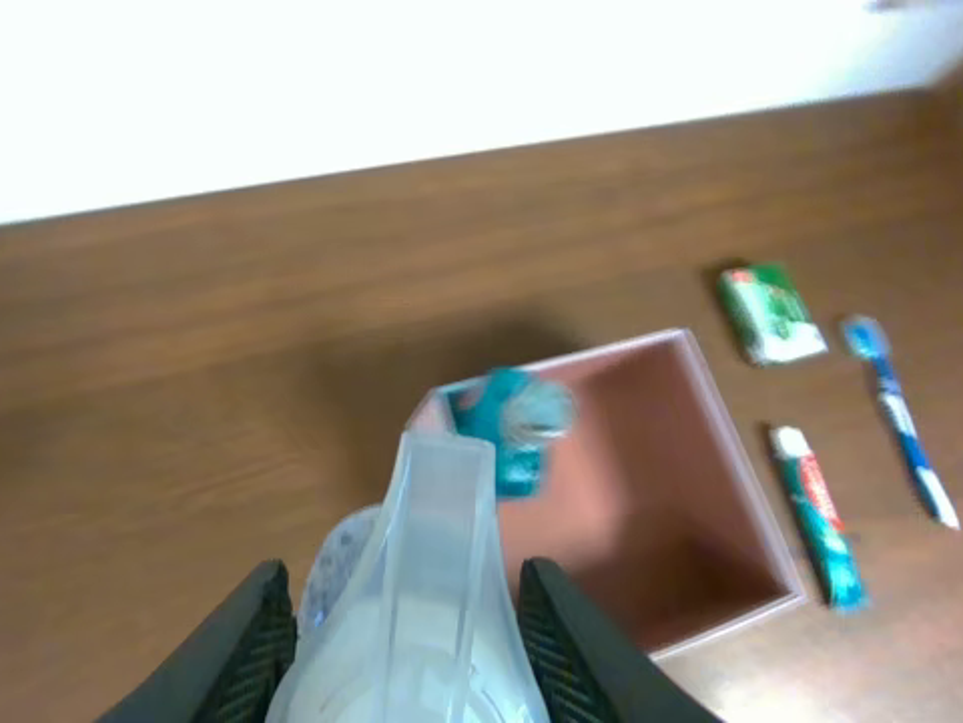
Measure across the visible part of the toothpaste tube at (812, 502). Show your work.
Actual size ~ 14.6 cm
Endpoints: (786, 429), (850, 608)
Apparent size = sqrt((850 - 786)**2 + (608 - 429)**2) = 190 px
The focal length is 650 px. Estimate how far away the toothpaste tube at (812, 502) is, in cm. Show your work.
Distance = focal length * actual size / apparent size = 650 * 14.6 / 190 = 49.9 cm
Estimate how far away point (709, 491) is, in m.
0.473
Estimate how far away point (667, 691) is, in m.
0.058
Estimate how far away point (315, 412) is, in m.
0.496
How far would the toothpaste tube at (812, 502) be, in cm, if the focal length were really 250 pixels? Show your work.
Distance = focal length * actual size / apparent size = 250 * 14.6 / 190 = 19.2 cm
